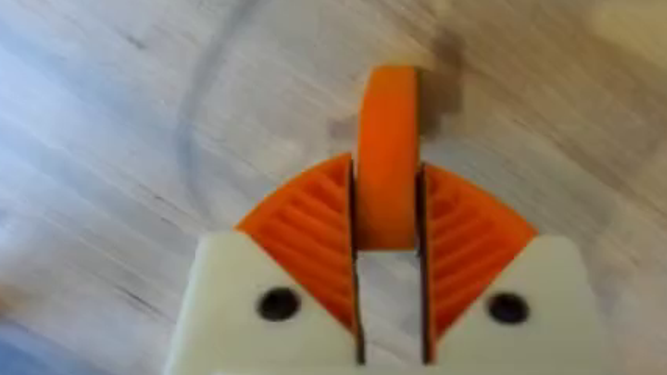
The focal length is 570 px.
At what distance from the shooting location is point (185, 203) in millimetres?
291

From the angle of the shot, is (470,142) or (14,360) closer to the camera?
(470,142)

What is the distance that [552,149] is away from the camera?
252 millimetres

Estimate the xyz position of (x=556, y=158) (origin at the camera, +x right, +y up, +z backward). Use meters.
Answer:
(0.102, 0.013, -0.253)

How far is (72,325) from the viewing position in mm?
334

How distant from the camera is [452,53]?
0.790 ft

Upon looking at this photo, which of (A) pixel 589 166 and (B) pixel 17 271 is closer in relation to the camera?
(A) pixel 589 166

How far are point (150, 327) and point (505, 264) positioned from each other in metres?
0.230

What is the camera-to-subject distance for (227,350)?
133 millimetres

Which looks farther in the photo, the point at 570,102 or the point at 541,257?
the point at 570,102

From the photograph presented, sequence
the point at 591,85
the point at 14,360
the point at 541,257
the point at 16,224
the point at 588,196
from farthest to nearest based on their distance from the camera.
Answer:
the point at 14,360 → the point at 16,224 → the point at 588,196 → the point at 591,85 → the point at 541,257

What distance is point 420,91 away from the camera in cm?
24.8

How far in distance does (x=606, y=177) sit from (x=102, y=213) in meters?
0.246

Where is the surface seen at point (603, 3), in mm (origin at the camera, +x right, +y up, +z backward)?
(111, 76, -223)

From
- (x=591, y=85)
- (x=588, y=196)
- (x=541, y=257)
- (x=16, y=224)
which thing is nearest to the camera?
(x=541, y=257)

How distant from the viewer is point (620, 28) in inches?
8.89

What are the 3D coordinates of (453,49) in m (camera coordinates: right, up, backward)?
(0.052, 0.060, -0.240)

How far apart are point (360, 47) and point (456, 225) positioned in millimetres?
108

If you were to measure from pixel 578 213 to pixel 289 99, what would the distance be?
5.73 inches

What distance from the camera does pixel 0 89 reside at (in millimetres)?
279

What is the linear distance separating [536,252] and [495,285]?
0.76 inches

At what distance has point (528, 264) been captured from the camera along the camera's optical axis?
0.155 meters

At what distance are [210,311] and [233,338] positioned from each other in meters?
0.011
